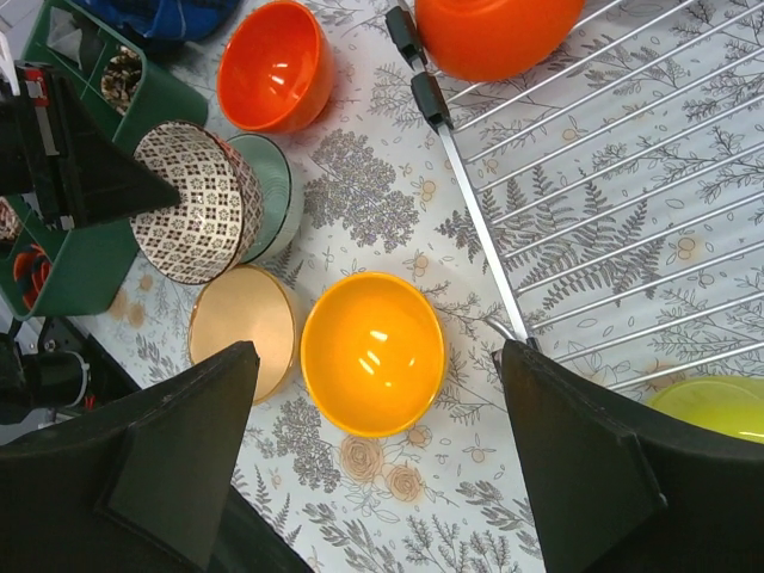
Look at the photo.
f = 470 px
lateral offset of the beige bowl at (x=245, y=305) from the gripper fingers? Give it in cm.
About 11.4 centimetres left.
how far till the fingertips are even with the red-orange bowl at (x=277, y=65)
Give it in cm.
I'd say 34.5 centimetres.
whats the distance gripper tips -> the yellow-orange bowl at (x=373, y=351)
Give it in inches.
Around 8.1 inches, I'd say.
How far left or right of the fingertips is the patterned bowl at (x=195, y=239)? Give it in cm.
14.4 centimetres left, approximately.
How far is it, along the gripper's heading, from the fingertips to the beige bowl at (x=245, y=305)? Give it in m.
About 0.161 metres.
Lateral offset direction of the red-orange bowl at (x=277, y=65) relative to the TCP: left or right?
Easy: left.
